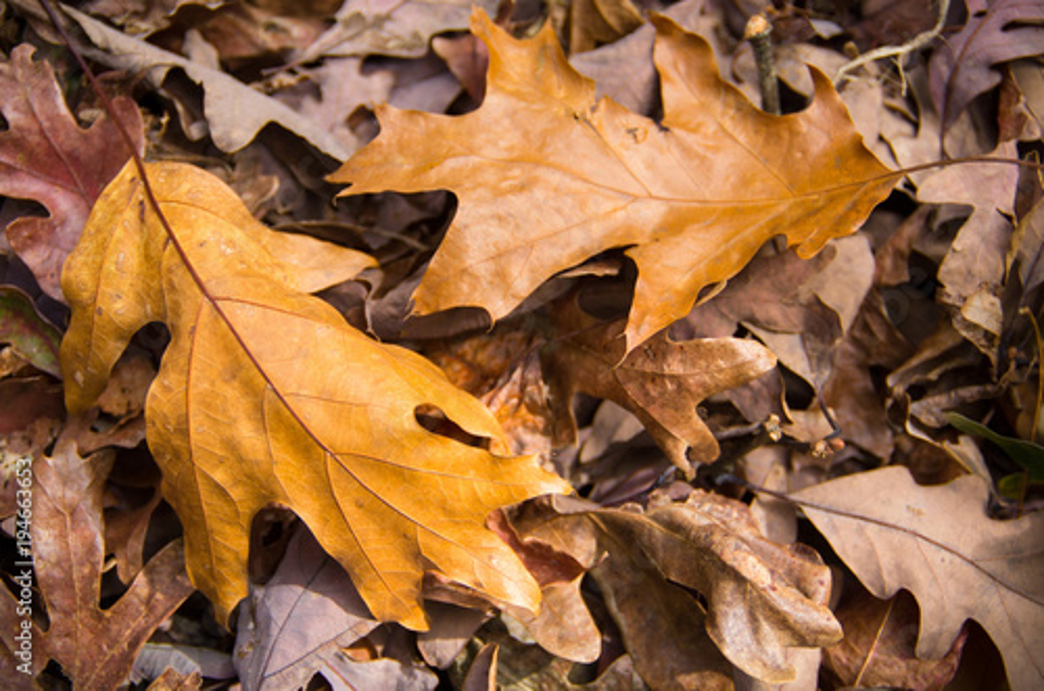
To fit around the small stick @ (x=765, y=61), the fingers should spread 0.5 centimetres.
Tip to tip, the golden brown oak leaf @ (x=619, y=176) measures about 13.6 centimetres.
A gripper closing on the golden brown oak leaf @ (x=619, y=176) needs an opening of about 7.9 centimetres.
